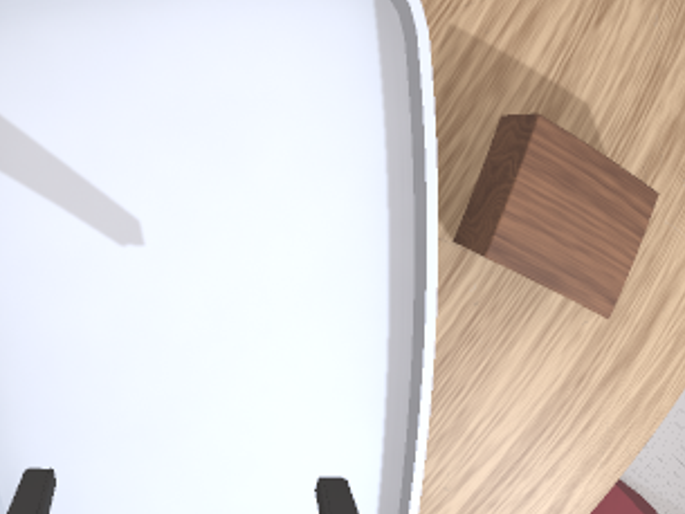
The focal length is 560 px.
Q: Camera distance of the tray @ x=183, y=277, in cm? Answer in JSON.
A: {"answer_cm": 17.0}
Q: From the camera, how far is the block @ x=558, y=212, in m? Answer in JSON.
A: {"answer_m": 0.166}
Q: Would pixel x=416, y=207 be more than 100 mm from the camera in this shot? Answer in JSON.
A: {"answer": true}
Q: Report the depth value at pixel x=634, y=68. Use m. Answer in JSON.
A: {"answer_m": 0.191}
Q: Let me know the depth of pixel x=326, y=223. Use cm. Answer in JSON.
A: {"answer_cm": 17.6}
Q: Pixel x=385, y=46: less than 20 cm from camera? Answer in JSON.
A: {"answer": true}
